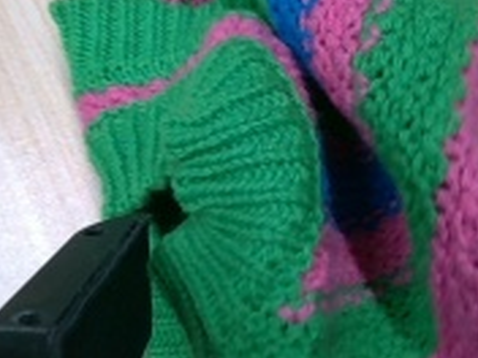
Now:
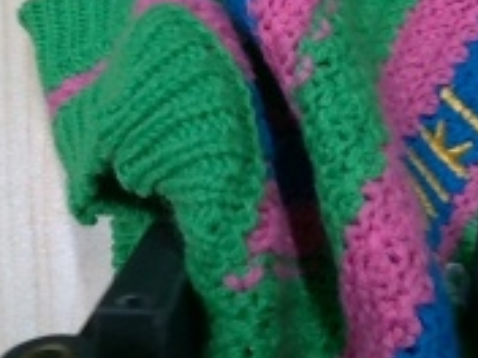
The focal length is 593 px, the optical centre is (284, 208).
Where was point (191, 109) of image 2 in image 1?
moved
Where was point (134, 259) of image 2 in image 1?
on the gripper
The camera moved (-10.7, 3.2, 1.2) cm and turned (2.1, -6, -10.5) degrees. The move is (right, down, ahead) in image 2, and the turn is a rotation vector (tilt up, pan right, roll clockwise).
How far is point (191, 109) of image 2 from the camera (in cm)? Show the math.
Same point in image 1: it moved, so can't triangulate
Depth ~ 8.6 cm
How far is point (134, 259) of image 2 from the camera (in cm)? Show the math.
Same point in image 1: it moves with the camera, so can't triangulate
Depth ~ 8.2 cm
